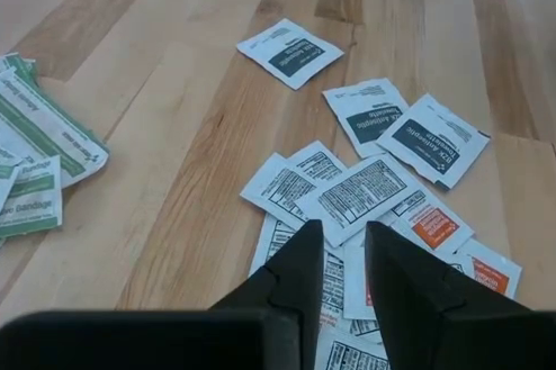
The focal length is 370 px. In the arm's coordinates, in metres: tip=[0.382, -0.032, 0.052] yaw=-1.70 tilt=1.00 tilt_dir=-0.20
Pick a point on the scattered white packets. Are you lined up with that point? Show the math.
Scattered white packets: at (360, 195)
Going straight down, the gripper lands at: (315, 299)
Offset right in the image ≈ 0.022 m
Offset up in the image ≈ 0.052 m
Image right, in the arm's axes = (cos(yaw), sin(yaw)) = (cos(-1.70), sin(-1.70)) = (-0.129, -0.992)
Image up, in the arm's axes = (-sin(yaw), cos(yaw)) = (0.992, -0.129)
Move = offset right × image right + offset up × image up = 0.022 × (-0.129, -0.992) + 0.052 × (0.992, -0.129) = (0.049, -0.029) m
Target = tip + move = (0.382, -0.032) + (0.049, -0.029) = (0.431, -0.061) m
Distance to move = √(0.049² + (-0.029)²) = 0.057 m
Lined up (within 0.02 m)? 0.057 ≥ 0.02, so no
